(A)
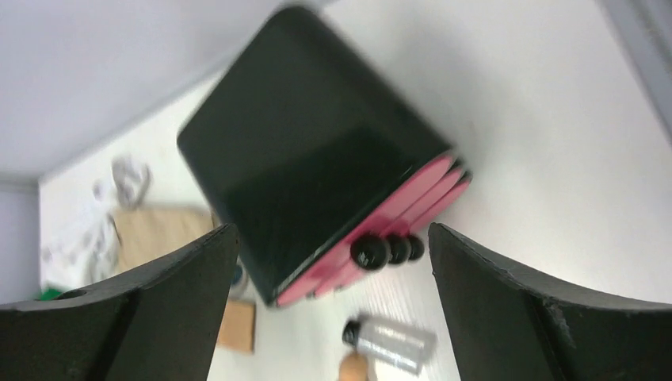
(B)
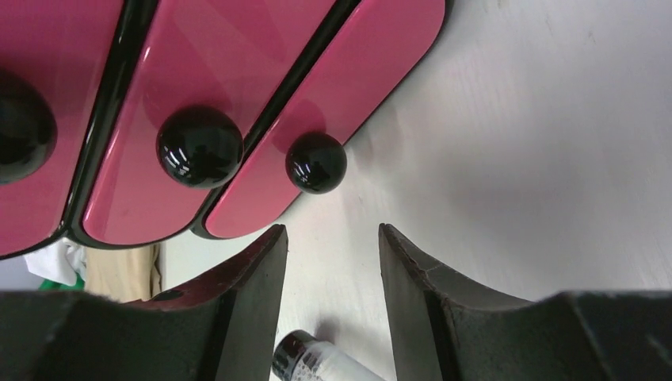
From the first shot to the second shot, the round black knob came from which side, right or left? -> Right
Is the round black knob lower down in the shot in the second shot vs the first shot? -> No
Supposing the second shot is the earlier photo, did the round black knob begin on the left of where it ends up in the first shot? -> Yes
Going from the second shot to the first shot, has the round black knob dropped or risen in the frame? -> Dropped
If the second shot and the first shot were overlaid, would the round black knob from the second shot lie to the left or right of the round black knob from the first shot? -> Left
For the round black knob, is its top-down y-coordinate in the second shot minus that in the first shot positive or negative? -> Negative
